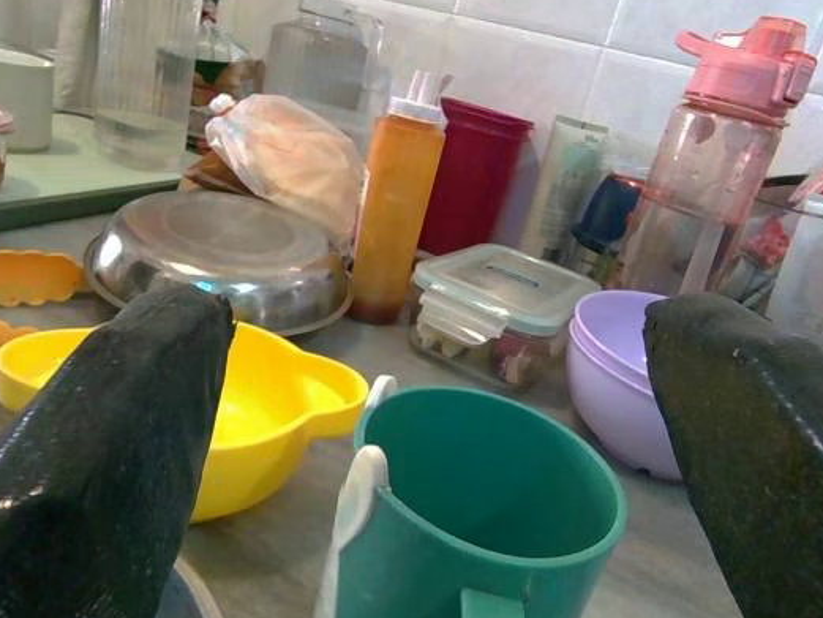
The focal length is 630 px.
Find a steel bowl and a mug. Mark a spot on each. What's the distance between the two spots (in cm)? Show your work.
Steel bowl: at (244, 250), depth ≈ 41.4 cm
Mug: at (507, 497), depth ≈ 22.9 cm
Offset across the image ≈ 17.5 cm
Depth offset = 41.4 − 22.9 = 18.5 cm
Straight-line distance = √(offset across the image² + depth offset²) = √(17.5² + 18.5²) = 25.5 cm
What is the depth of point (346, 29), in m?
0.779
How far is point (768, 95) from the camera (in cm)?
42.6
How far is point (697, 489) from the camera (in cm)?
8.4
